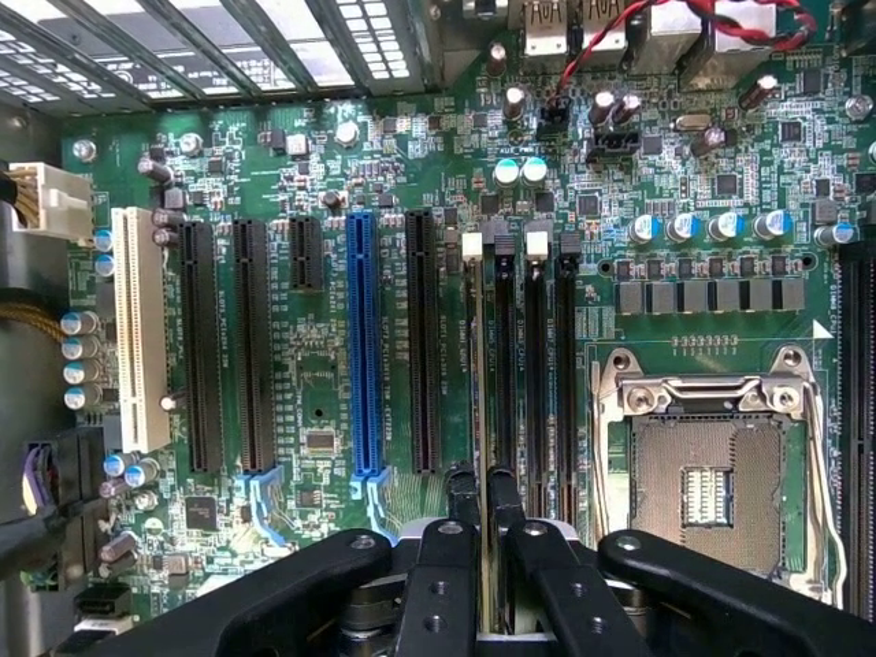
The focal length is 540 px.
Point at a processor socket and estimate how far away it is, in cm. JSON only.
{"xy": [712, 472], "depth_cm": 18.1}
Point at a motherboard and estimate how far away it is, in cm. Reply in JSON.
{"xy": [315, 398], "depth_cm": 19.5}
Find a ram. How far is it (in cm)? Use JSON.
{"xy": [475, 383], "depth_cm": 18.7}
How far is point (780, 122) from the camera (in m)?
0.176
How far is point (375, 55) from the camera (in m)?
0.159
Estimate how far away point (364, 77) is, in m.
0.174
